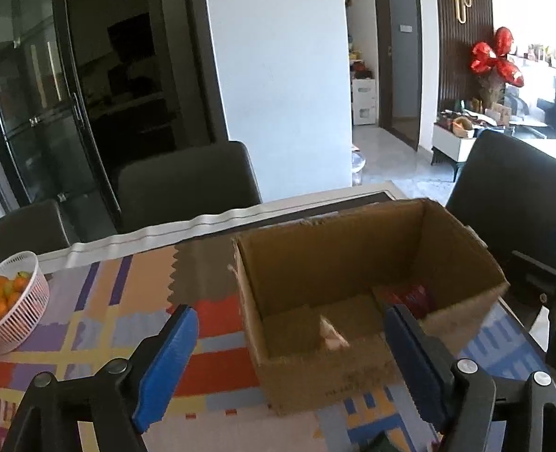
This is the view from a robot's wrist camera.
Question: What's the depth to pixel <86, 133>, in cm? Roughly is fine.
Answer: roughly 123cm

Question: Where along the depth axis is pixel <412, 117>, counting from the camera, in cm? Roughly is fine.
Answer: roughly 300cm

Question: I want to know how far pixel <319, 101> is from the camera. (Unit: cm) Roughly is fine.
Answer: roughly 126cm

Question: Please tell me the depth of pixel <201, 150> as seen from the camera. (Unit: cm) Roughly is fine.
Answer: roughly 71cm

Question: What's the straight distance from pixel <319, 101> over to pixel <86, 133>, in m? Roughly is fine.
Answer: roughly 1.21m

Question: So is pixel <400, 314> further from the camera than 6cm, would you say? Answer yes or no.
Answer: yes

